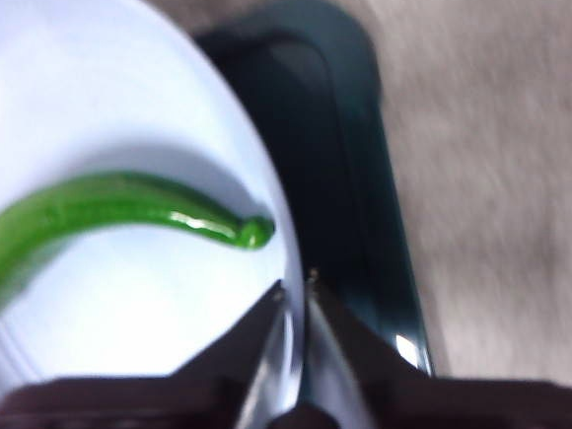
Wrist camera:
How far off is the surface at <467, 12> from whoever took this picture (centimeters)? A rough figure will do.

11 cm

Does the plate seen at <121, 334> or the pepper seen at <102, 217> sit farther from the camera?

the plate

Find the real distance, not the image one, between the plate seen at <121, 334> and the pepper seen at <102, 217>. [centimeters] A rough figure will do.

6 cm

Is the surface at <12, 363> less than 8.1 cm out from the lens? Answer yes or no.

no

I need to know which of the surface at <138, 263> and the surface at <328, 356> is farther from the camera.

the surface at <138, 263>

